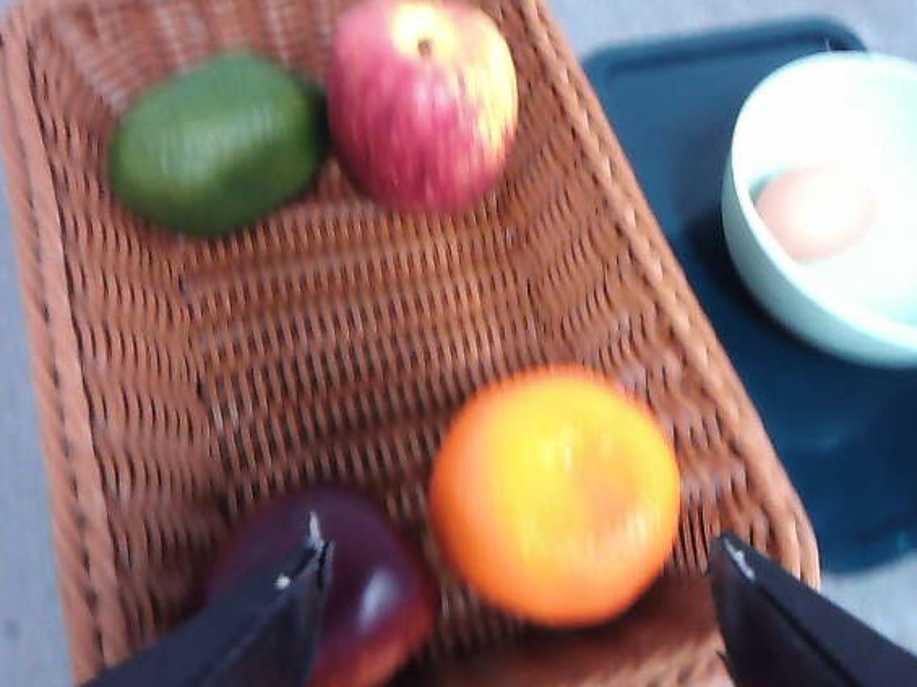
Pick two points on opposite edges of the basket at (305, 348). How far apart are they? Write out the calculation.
Actual size ≈ 19.8 cm
Edges: (42, 411), (706, 322)
Apparent size = √((706 − 42)² + (411 − 322)²) = 670 px
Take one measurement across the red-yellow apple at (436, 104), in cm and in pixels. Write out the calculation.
Actual size ≈ 6.7 cm
Edges: (327, 93), (516, 113)
Apparent size = √((516 − 327)² + (113 − 93)²) = 190 px
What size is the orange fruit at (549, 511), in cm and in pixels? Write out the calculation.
Actual size ≈ 7.4 cm
Edges: (505, 610), (608, 382)
Apparent size = √((608 − 505)² + (610 − 382)²) = 250 px
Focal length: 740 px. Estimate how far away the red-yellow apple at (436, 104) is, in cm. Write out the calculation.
Distance = focal length × actual size / apparent size = 740 × 6.7 / 190 = 26.1 cm
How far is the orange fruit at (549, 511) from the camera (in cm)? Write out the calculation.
Distance = focal length × actual size / apparent size = 740 × 7.4 / 250 = 21.9 cm
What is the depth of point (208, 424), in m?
0.257
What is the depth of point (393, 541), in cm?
20.0
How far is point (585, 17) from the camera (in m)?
0.383
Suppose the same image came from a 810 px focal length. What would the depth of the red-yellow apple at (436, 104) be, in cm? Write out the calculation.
Distance = focal length × actual size / apparent size = 810 × 6.7 / 190 = 28.6 cm
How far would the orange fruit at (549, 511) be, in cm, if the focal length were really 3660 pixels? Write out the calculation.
Distance = focal length × actual size / apparent size = 3660 × 7.4 / 250 = 108.3 cm
